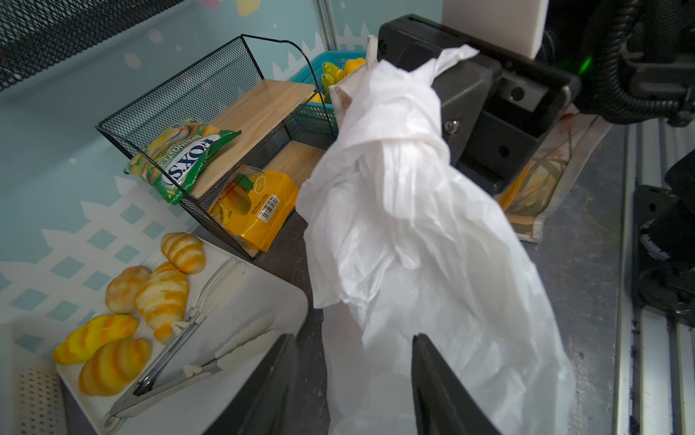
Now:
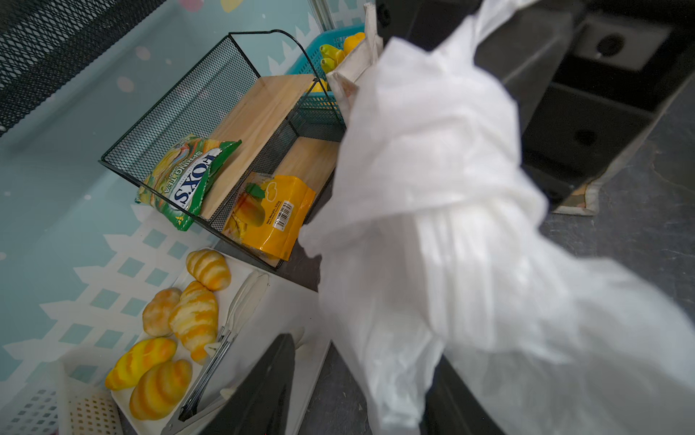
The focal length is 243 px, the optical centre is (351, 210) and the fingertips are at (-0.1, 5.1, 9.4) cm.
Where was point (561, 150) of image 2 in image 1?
[492, 162]
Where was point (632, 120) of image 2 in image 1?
[527, 143]
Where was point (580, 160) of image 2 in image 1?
[501, 167]
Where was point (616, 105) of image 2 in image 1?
[519, 131]
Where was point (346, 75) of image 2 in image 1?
[346, 90]
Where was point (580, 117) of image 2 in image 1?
[500, 137]
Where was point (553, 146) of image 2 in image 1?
[484, 156]
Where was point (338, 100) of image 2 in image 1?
[335, 110]
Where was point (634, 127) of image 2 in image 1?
[529, 147]
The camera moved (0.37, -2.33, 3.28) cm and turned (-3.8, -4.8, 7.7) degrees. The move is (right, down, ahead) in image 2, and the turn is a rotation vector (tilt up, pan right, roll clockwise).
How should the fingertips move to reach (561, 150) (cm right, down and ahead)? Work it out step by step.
In image 1: (492, 162)
Lens distortion: small
Without the rotation = (492, 162) rotated by (3.8, 4.8, -7.7) degrees = (514, 121)
Shift in x = 514 - 561 = -47 px
Pixels from centre = 514 - 351 = 163 px
Depth = (focal length * move right - pixels from centre * move ahead) / shift = (243 * 0.37 - 163 * 3.28) / (-47) = (89.91 - 534.64) / (-47) = -444.73 / (-47) = 9.5 cm
Right of the camera: about 8.2 cm
Down from the camera: about -2.1 cm
From the fingertips = (right, down, depth) - fingertips = (8.2, -2.1, 9.5) - (-0.1, 5.1, 9.4) = (8.3, -7.2, 0.1) cm
Between the fingers? no
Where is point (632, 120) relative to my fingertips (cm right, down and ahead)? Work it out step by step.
In image 1: (527, 143)
Lens distortion: small
Without the rotation = (527, 143) rotated by (3.8, 4.8, -7.7) degrees = (552, 93)
Shift in x = 552 - 632 = -80 px
Pixels from centre = 552 - 351 = 201 px
Depth = (focal length * move right - pixels from centre * move ahead) / shift = (243 * 0.37 - 201 * 3.28) / (-80) = (89.91 - 659.28) / (-80) = -569.37 / (-80) = 7.1 cm
Right of the camera: about 8.2 cm
Down from the camera: about -2.4 cm
From the fingertips = (right, down, depth) - fingertips = (8.2, -2.4, 7.1) - (-0.1, 5.1, 9.4) = (8.3, -7.5, -2.3) cm
Between the fingers? no
